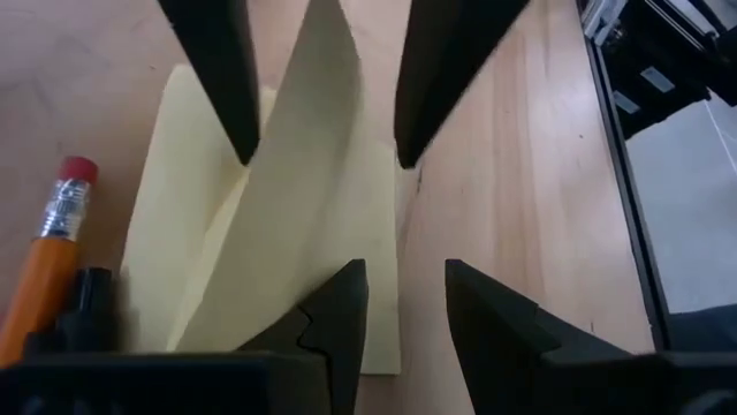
<question>how far left right up down to get on the orange pencil at (50, 269)
Reply in plain English.</question>
<answer>That's 3.2 inches left and 0.6 inches up.</answer>
